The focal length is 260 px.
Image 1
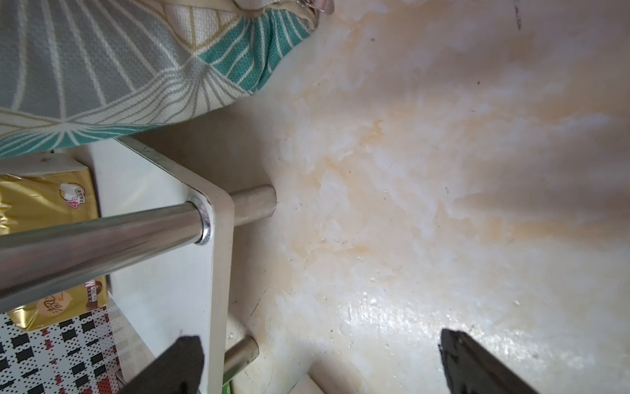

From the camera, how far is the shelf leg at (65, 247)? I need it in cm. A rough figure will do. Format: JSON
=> {"estimate_cm": 12}
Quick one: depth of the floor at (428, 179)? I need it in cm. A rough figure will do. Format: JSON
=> {"estimate_cm": 15}
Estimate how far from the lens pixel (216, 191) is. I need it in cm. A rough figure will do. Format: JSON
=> {"estimate_cm": 17}
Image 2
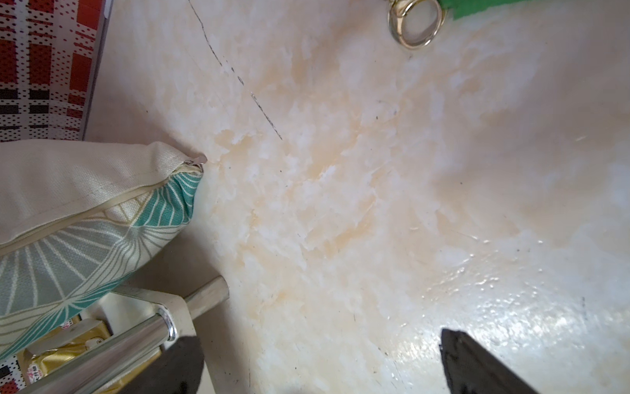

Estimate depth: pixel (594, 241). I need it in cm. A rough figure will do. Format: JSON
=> {"estimate_cm": 12}
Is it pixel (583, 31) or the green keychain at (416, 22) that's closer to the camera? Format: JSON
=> {"estimate": "pixel (583, 31)"}
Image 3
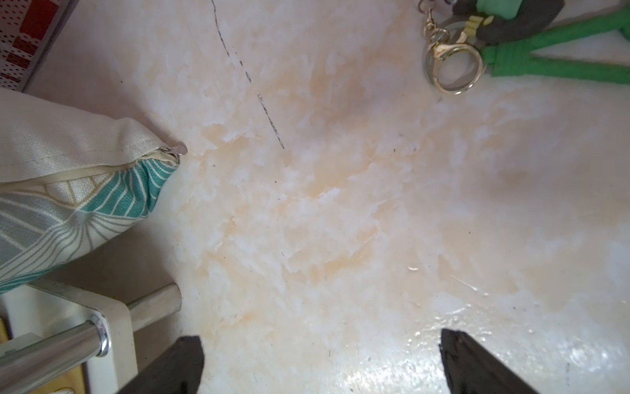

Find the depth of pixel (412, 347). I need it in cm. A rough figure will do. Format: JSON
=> {"estimate_cm": 16}
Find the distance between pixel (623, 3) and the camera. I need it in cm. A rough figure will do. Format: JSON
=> {"estimate_cm": 11}
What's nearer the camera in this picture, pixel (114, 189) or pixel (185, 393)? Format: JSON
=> {"estimate": "pixel (185, 393)"}
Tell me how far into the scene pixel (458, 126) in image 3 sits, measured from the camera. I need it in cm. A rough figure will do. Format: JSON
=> {"estimate_cm": 14}
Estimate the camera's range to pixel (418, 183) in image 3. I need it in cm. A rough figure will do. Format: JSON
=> {"estimate_cm": 15}
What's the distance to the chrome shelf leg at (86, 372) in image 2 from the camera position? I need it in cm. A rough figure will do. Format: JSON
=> {"estimate_cm": 20}
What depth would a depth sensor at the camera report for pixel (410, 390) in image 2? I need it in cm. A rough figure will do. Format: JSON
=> {"estimate_cm": 19}
